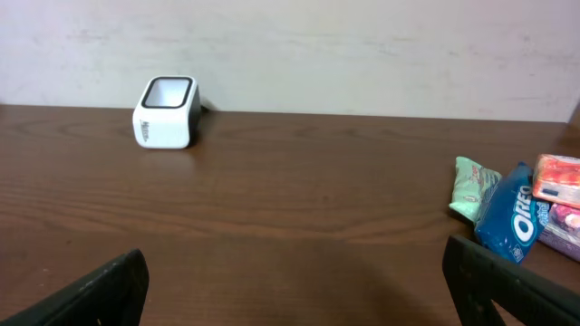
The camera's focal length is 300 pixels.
In the direction the gripper is pointing, how far off is the green packet at column 476, row 179, in cm? Just the number.
Answer: 25.4
How far laterally do the gripper fingers have to travel to be aligned with the green packet at column 476, row 179, in cm?
Answer: 23.6 to the right
gripper to the blue Oreo pack at column 512, row 214: go left or go right?
Answer: right
Along the direction of approach, how far does the blue Oreo pack at column 512, row 214 lie ahead of the tips, in cm? Just the number.
Answer: 17.8
